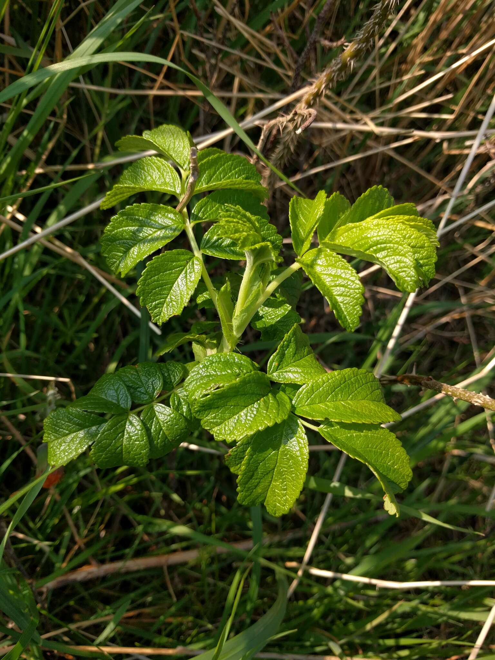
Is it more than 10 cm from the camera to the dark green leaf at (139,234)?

Yes.

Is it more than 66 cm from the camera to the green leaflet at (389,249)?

No.

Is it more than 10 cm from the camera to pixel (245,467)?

Yes.

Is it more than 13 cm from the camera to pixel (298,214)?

Yes.

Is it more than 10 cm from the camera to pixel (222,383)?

Yes.

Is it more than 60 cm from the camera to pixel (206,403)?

No.

